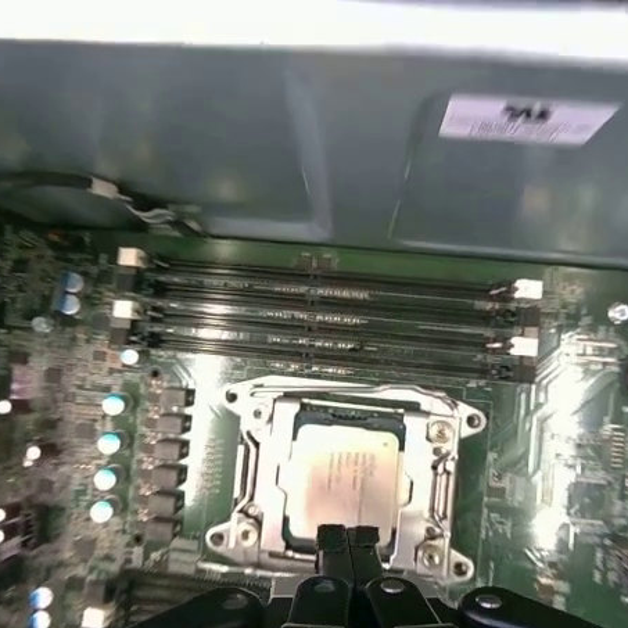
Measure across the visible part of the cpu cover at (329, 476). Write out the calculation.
Real span ≈ 8.3 cm
Endpoints: (236, 469), (455, 486)
Apparent span = √((455 - 236)² + (486 - 469)²) = 220 px
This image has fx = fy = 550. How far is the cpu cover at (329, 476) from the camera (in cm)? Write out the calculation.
Distance from the camera = focal length · real span / apparent span = 550 · 8.3 / 220 = 20.8 cm
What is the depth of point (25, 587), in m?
0.22
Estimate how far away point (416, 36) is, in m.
0.07
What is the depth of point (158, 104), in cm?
11.7
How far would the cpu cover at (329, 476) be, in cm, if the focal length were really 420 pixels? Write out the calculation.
Distance from the camera = focal length · real span / apparent span = 420 · 8.3 / 220 = 15.8 cm
